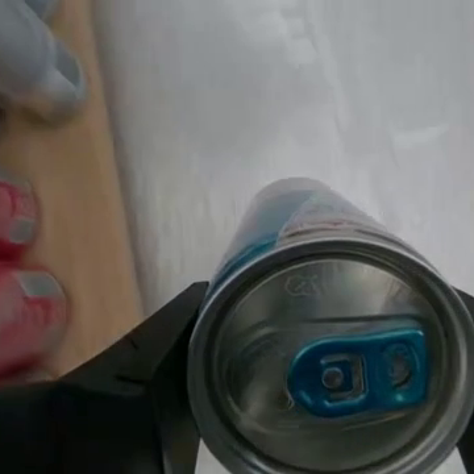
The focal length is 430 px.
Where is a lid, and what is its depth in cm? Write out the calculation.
Pixel: (332, 354)
Endpoints: (210, 363), (460, 363)
Apparent size = 460 - 210 = 250 px
True size ≈ 4.4 cm
Depth = focal length × true size / apparent size = 430 × 4.4 / 250 = 7.6 cm
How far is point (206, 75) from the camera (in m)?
0.34
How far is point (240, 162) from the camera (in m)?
0.34
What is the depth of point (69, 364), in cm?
27.6
